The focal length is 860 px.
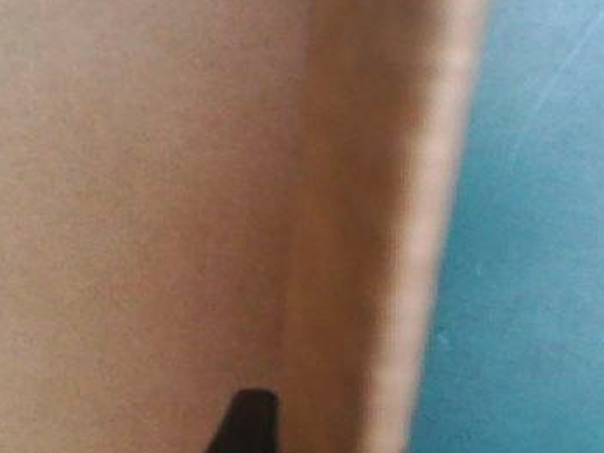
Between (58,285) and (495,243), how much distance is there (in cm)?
9.0

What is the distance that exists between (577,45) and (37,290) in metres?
0.12

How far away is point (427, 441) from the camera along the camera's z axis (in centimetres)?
18.3

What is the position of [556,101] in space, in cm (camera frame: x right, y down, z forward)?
(4.8, -2.4, 16.5)

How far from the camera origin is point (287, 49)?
162 millimetres

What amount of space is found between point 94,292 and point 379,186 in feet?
0.21

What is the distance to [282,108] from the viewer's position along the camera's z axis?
0.16 m

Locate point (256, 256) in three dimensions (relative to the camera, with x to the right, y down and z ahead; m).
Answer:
(-0.009, 0.006, 0.171)

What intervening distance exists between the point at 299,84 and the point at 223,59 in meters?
0.01

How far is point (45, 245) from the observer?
0.17 metres

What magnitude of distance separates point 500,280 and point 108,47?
9.0 cm

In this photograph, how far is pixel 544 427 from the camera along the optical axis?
0.595ft

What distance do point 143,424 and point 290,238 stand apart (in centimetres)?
5.2

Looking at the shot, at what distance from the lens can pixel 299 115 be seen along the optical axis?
6.48 inches

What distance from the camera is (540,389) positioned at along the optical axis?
0.589 feet

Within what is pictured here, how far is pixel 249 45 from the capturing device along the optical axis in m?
0.16

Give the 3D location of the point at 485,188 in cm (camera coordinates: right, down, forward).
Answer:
(3.6, -0.8, 16.9)

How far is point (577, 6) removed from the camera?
16.0cm
